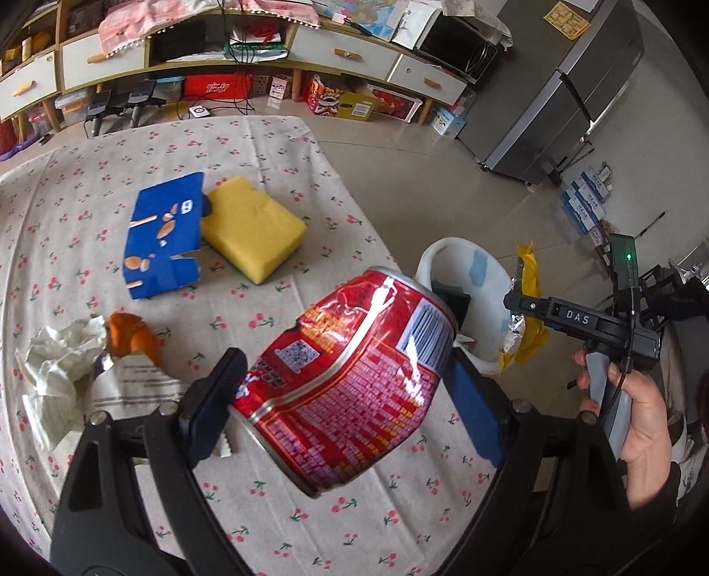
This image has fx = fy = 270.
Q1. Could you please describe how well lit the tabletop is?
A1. The tabletop is fairly evenly lit, and the items on it are easy to see.

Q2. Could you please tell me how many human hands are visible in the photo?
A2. One hand

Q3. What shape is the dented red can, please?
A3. Roughly cylindrical

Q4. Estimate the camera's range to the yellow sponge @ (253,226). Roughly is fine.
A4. The depth is 20 centimeters.

